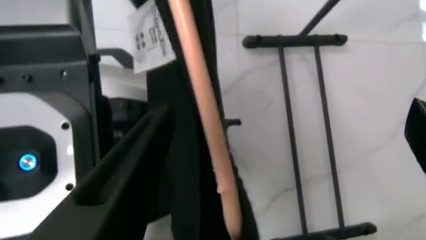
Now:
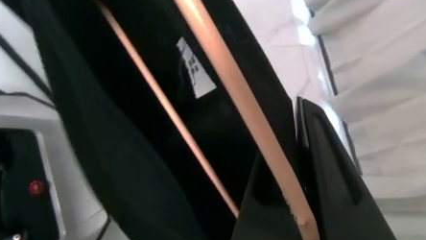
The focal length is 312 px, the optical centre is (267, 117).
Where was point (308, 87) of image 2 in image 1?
[424, 90]
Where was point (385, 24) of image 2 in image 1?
out of view
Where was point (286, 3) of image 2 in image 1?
out of view
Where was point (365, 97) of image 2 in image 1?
out of view
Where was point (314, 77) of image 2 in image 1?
out of view
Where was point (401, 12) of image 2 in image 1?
out of view
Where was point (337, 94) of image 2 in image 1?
out of view
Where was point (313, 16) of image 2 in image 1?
out of view
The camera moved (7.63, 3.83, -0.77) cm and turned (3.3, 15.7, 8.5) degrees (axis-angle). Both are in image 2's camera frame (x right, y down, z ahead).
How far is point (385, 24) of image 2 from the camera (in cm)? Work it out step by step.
Match in image 1: out of view, so can't triangulate
Estimated depth ≈ 128.9 cm
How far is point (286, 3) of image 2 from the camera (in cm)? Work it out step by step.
Match in image 1: out of view, so can't triangulate
Estimated depth ≈ 151.4 cm
